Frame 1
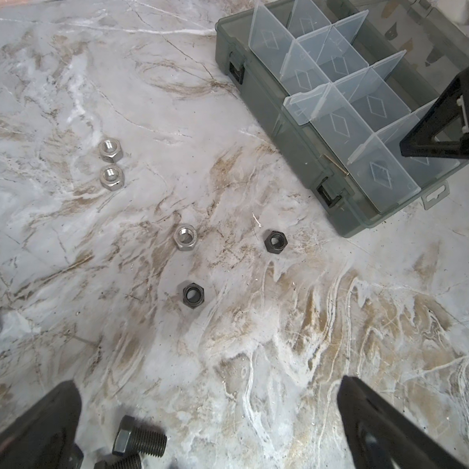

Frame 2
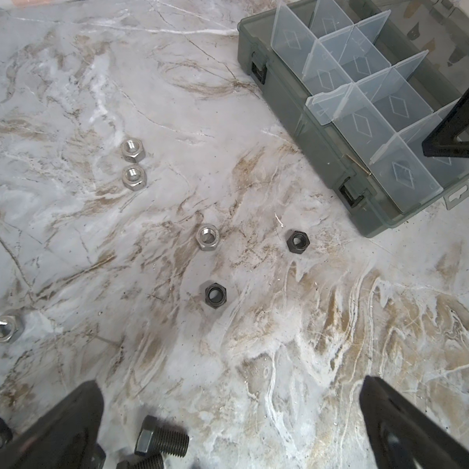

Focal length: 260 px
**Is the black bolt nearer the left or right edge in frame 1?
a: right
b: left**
b: left

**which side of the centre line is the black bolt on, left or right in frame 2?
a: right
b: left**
b: left

